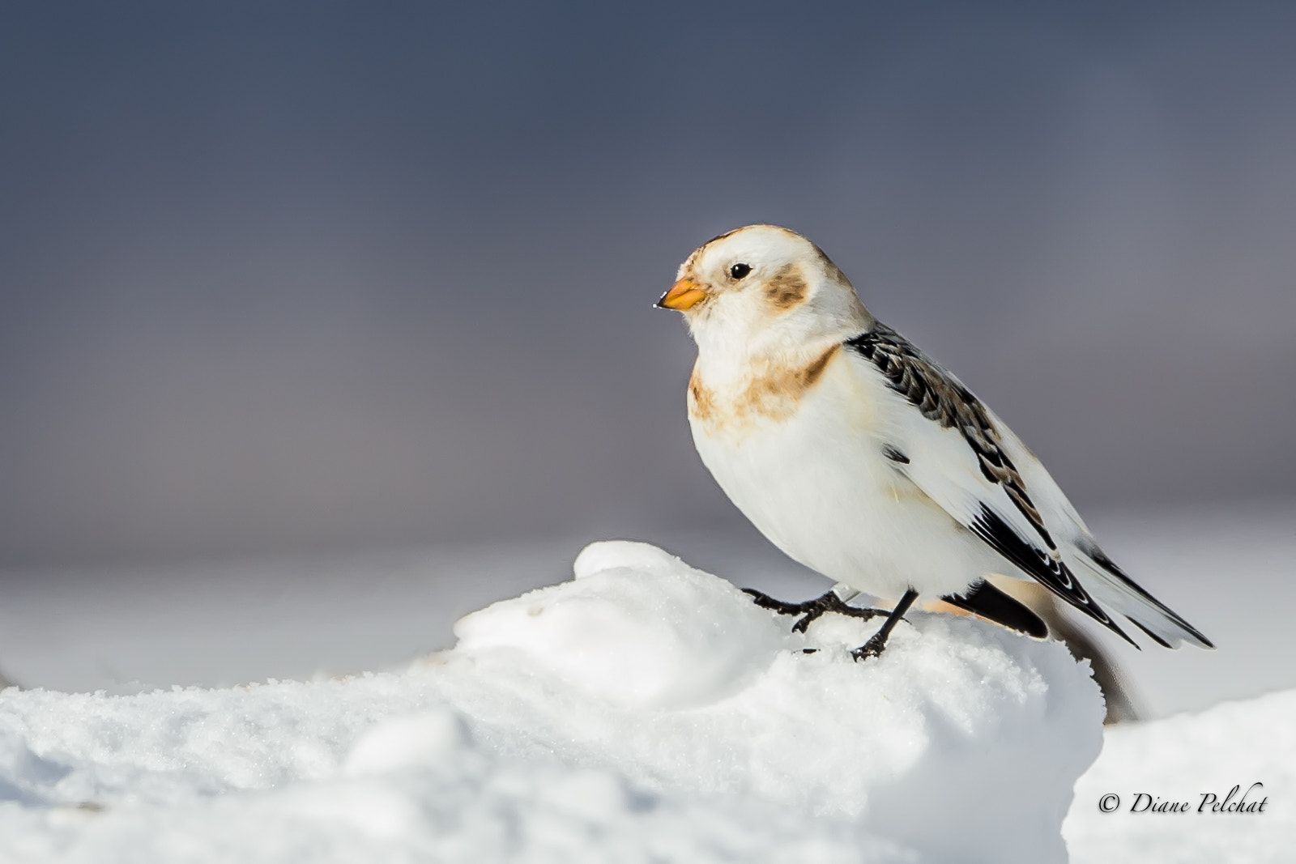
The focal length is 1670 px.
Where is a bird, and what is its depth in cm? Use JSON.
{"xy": [878, 453], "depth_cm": 38.5}
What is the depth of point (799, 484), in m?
0.384
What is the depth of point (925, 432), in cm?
39.0
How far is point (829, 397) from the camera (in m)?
0.382
